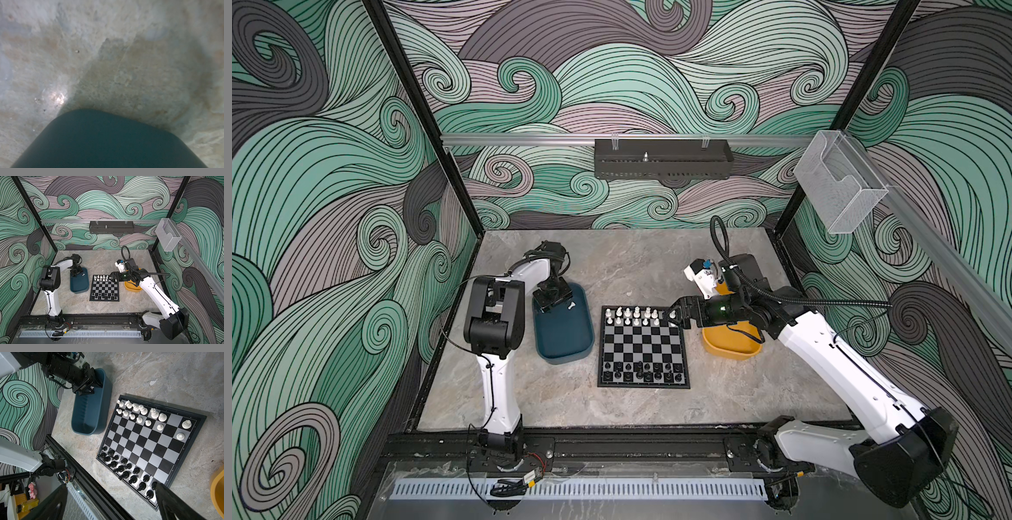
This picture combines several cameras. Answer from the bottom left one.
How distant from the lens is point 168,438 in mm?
249

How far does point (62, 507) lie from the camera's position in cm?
8.8

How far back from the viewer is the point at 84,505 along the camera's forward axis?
416mm

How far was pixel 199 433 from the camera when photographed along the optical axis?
0.231 meters

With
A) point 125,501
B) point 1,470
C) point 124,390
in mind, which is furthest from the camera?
point 1,470

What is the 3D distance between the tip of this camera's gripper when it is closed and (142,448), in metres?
0.211

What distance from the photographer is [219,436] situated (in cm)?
21.2

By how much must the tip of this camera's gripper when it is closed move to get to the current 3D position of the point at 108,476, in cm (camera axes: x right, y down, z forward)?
(-1.1, 9.7, 27.1)

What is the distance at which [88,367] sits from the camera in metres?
0.332

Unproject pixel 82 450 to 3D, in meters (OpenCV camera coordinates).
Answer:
(-0.146, 0.066, 0.463)

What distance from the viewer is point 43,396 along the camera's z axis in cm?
60.0

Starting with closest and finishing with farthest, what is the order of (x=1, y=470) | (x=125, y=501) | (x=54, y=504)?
1. (x=54, y=504)
2. (x=125, y=501)
3. (x=1, y=470)

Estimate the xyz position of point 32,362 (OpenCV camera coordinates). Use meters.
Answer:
(-0.198, -0.173, 0.232)

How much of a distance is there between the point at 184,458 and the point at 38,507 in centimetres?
27.5

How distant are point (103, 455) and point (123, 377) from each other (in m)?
0.293

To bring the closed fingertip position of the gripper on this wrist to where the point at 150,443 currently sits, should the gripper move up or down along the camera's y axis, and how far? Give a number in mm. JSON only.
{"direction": "up", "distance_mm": 29}

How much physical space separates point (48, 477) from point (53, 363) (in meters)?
0.617

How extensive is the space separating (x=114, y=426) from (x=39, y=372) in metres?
0.573

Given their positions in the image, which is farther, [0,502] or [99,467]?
[0,502]

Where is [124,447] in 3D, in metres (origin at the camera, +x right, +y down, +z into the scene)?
(0.042, 0.037, 0.316)

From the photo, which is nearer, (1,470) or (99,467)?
(99,467)

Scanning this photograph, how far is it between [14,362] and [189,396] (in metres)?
0.431

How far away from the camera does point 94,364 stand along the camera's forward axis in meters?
0.474

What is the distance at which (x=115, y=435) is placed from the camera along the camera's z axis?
33.9 centimetres

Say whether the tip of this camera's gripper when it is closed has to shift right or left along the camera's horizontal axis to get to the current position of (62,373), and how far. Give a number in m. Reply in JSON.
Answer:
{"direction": "left", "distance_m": 0.152}

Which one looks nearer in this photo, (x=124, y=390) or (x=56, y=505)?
(x=56, y=505)

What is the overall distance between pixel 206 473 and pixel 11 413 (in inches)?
33.70
